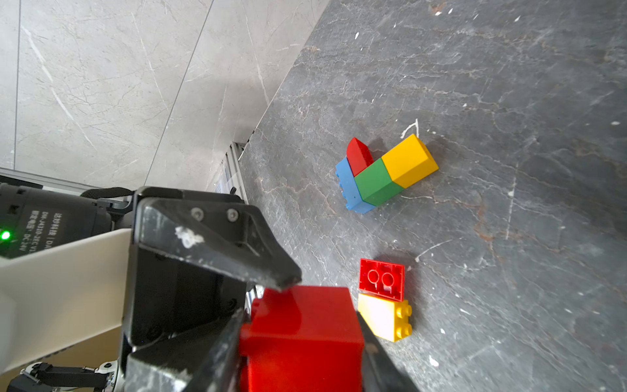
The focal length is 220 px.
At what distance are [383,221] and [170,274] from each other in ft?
0.72

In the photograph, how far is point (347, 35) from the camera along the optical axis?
0.38 m

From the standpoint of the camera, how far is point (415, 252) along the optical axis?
0.23 meters

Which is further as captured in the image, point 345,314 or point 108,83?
point 108,83

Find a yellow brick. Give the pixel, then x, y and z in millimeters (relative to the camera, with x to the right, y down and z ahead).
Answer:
(387, 318), at (80, 106, 206)

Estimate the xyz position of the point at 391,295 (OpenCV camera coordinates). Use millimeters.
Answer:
(90, 93, 222)

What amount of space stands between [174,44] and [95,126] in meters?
0.28

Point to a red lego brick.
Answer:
(301,333)

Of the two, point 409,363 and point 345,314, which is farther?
point 409,363

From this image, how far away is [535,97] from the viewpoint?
18.3 centimetres

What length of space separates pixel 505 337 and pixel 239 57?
2.074 feet

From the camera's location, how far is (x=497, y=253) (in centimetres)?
18.1

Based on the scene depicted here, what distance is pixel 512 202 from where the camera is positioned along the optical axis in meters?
0.18

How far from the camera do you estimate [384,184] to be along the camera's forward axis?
235 millimetres

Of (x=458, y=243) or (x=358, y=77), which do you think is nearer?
(x=458, y=243)

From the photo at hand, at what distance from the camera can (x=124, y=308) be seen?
119 mm

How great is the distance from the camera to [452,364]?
0.19 m

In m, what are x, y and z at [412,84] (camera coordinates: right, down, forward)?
(0.136, -0.128, 0.268)

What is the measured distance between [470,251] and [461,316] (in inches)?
2.08
